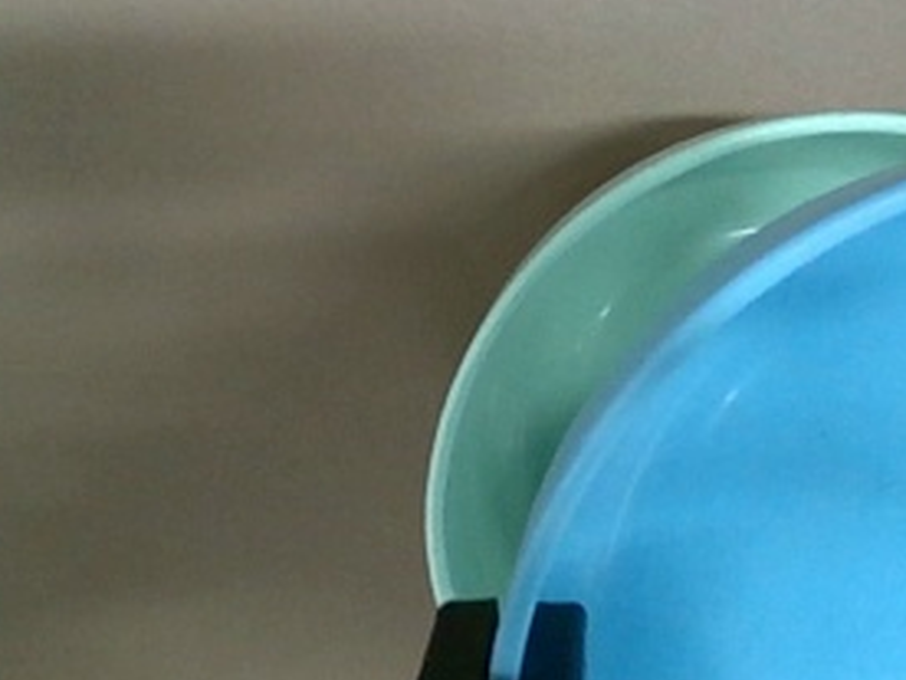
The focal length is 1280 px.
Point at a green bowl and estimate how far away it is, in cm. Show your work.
Position in the image: (622, 261)
Edge pixels: (427, 500), (856, 113)
Apparent size = √((856 − 427)² + (500 − 113)²) = 578 px
Physical size ≈ 9.1 cm
Depth = focal length × physical size / apparent size = 1280 × 9.1 / 578 = 20.2 cm
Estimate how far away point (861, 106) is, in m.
0.255
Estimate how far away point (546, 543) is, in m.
0.141
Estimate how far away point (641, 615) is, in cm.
16.6
